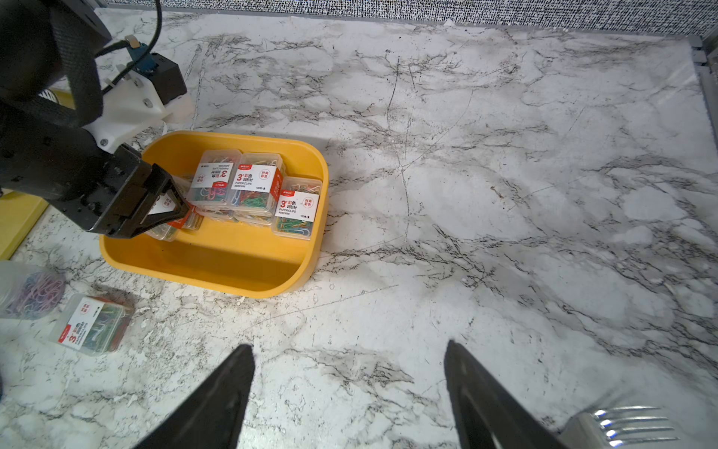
Lateral offset, tool tip to the yellow box located at column 230, row 257? Reply in plain English. The left/right displacement of the yellow box located at column 230, row 257 relative to the tool tip is 152 millimetres to the left.
Work out how far the yellow box located at column 230, row 257 is from the camera's viewpoint. Reply in plain English. The distance between the lens and the yellow box located at column 230, row 257 is 315 millimetres.
how much to move the arm left or right and up or down so it lines up with the fork located at column 597, row 429
Reply in plain English. Aligning the claw with the fork located at column 597, row 429 in the end effector's frame takes 213 millimetres to the right and 162 millimetres down.
How much reach is still needed along the approach axis to get level with the fork located at column 597, row 429? Reply in plain English. The axial distance from the jaws to the fork located at column 597, row 429 is 58 millimetres.
